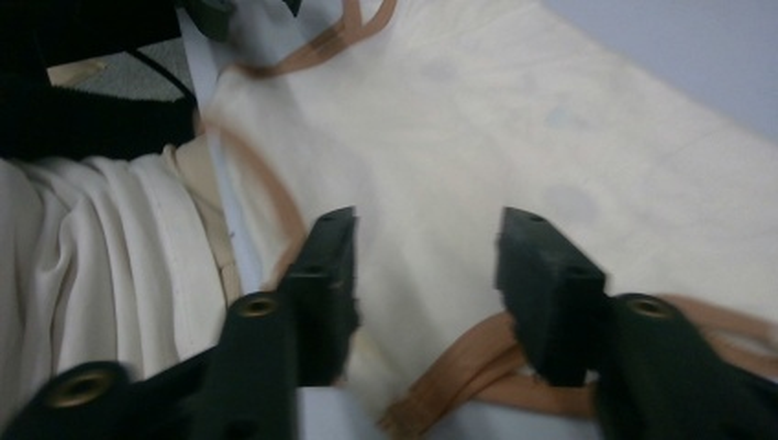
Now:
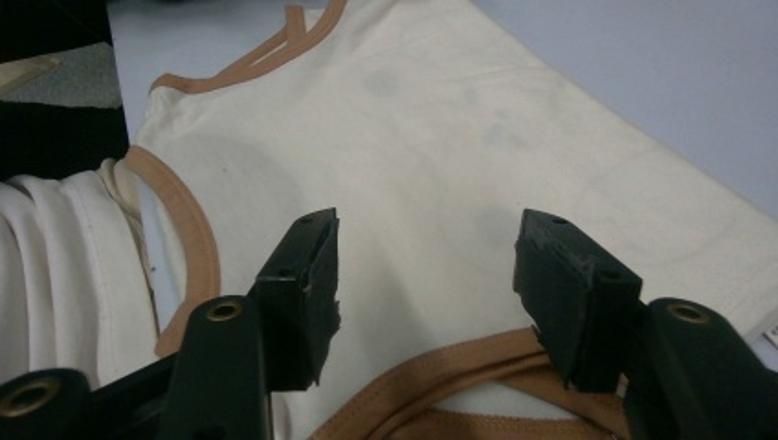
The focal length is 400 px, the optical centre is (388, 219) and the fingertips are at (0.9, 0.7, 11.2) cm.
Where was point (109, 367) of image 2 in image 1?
[185, 339]
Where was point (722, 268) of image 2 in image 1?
out of view
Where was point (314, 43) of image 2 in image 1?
[372, 33]
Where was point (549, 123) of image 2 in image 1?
[612, 104]
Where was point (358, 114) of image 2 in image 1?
[420, 98]
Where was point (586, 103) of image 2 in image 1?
[649, 85]
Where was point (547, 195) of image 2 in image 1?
[615, 173]
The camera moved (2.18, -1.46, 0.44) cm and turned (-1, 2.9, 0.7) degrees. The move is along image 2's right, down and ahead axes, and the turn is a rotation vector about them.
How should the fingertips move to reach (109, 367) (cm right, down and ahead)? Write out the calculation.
Match in image 1: (185, 339)
Lens distortion: small
With the camera's turn undone = (185, 339) rotated by (1, -2.9, -0.7) degrees = (161, 337)
Parallax in x = 161 − 109 = 52 px
Pixels from centre = 161 − 388 = -227 px
Depth = (focal length × move right − pixels from centre × move ahead) ÷ parallax = (400 × 2.18 − (-227) × 0.44) ÷ 52 = (872 − (-99.88)) ÷ 52 = 971.88 ÷ 52 = 18.7 cm
Right of the camera ≈ -13.2 cm
Down from the camera ≈ 7.0 cm
Offset = (right, down, depth) − fingertips = (-13.2, 7.0, 18.7) − (0.9, 0.7, 11.2) = (-14.1, 6.3, 7.5) cm
Between the fingers? no
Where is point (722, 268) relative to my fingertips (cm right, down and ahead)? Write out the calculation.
Match in image 1: out of view, so can't triangulate
Depth ≈ 15.7 cm
Right of the camera = (x − centre x) × depth ÷ focal length = (722 − 388) × 15.7 ÷ 400 = 13.1 cm
Down from the camera = (y − centre y) × depth ÷ focal length = (268 − 219) × 15.7 ÷ 400 = 1.9 cm
Offset = (right, down, depth) − fingertips = (13.1, 1.9, 15.7) − (0.9, 0.7, 11.2) = (12.2, 1.2, 4.5) cm
Between the fingers? no
